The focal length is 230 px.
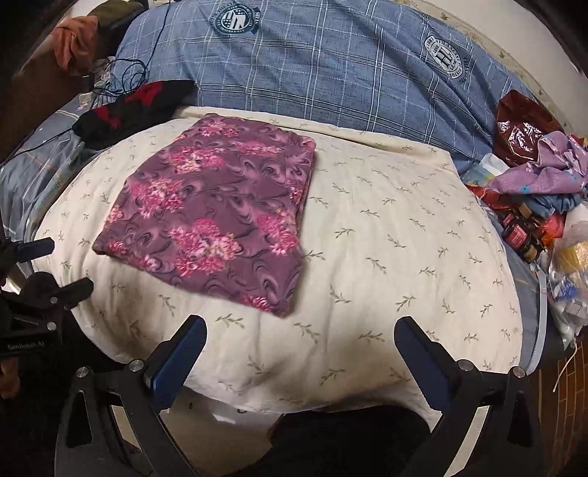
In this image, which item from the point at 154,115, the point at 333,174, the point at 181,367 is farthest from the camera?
the point at 154,115

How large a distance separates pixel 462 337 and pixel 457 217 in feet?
0.665

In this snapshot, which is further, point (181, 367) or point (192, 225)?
point (192, 225)

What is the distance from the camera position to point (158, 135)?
37.4 cm

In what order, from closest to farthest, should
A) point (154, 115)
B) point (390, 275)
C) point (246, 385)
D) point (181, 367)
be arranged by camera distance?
1. point (181, 367)
2. point (246, 385)
3. point (390, 275)
4. point (154, 115)

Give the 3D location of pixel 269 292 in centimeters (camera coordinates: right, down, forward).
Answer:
(-2.4, 3.5, 18.9)

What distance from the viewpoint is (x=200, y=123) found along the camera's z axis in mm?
307

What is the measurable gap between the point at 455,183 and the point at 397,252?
0.315m

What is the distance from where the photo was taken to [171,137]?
369 mm

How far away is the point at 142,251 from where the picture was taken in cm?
18.8

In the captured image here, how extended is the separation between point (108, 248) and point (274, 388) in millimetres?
222

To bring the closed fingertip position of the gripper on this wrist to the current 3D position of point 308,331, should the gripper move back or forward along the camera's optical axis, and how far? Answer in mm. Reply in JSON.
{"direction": "forward", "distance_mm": 63}

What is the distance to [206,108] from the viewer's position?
47.4 centimetres

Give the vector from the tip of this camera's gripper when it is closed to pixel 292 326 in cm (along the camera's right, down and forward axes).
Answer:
(-0.6, 3.1, 6.4)

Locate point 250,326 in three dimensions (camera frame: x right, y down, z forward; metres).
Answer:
(-0.042, 0.067, 0.190)

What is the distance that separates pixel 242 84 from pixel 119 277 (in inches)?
20.18

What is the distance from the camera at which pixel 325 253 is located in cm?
23.3

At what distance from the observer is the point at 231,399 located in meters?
0.189

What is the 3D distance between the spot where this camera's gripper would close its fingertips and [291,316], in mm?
72

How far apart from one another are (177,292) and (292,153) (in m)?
0.229

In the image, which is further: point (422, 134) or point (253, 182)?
point (422, 134)

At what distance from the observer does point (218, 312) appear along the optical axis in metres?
0.192

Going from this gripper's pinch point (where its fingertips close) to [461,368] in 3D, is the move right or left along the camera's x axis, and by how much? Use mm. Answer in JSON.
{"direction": "right", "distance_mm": 57}

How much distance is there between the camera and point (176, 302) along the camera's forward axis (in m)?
0.191

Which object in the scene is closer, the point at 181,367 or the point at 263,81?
the point at 181,367

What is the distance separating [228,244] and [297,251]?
64mm

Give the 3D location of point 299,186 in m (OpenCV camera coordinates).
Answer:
(0.002, -0.076, 0.264)
